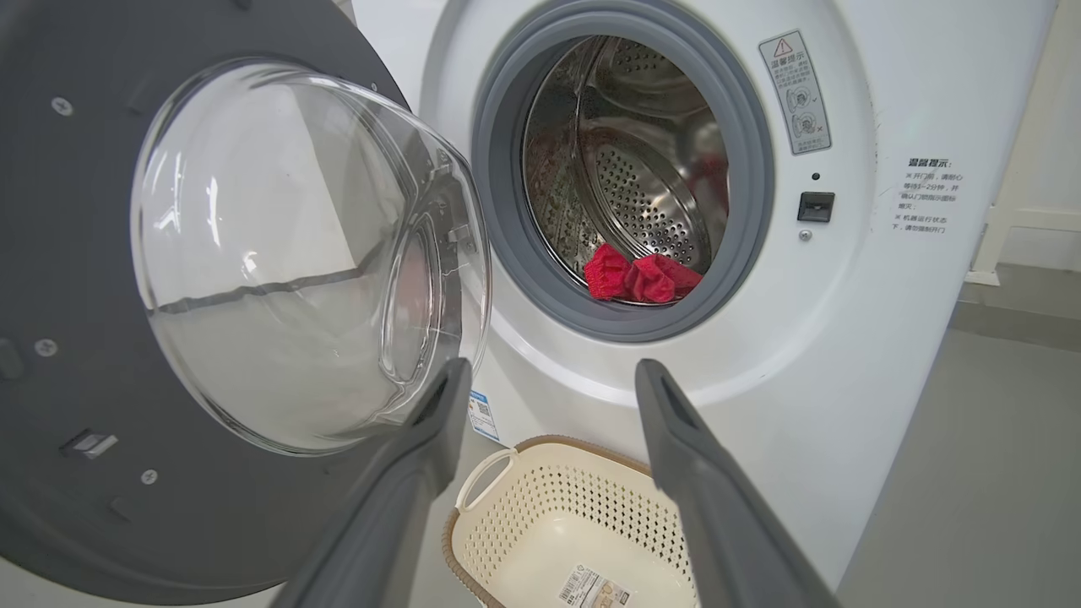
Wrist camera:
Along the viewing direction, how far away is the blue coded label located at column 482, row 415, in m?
0.753 m
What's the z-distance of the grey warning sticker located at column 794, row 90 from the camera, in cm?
28.3 cm
